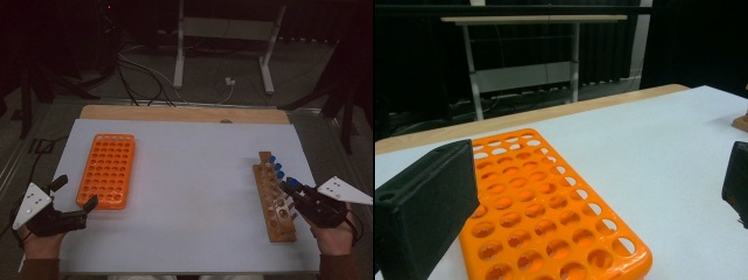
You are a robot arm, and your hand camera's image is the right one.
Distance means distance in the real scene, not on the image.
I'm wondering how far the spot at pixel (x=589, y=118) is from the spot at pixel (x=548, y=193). roughly 27.8 centimetres
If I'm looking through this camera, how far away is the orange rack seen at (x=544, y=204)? roughly 23.2 centimetres
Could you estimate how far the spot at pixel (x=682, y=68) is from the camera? roughly 135.3 centimetres
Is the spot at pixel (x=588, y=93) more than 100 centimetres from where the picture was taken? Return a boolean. true
